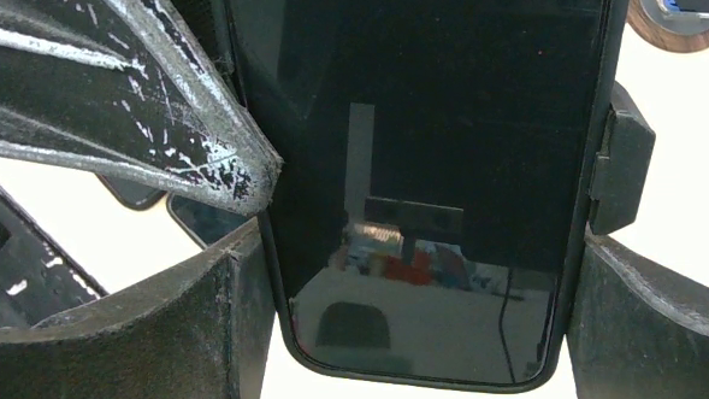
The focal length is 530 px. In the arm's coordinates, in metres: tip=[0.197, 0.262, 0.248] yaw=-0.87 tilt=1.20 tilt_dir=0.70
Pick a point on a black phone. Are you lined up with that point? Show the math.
Black phone: pixel (424, 57)
Going straight down, the gripper lands at: (419, 221)
Error right in the image ≈ 0.002 m
Error up in the image ≈ 0.018 m
Image right, in the arm's axes = (cos(yaw), sin(yaw)) = (cos(-0.87), sin(-0.87)) = (0.645, -0.764)
Image up, in the arm's axes = (-sin(yaw), cos(yaw)) = (0.764, 0.645)
Move = error right × image right + error up × image up = 0.002 × (0.645, -0.764) + 0.018 × (0.764, 0.645) = (0.015, 0.010) m
Goal = tip + move = (0.197, 0.262) + (0.015, 0.010) = (0.212, 0.272) m
Length of the move = √(0.015² + 0.010²) = 0.018 m
Lined up (within 0.02 m)? 0.018 < 0.02, so yes
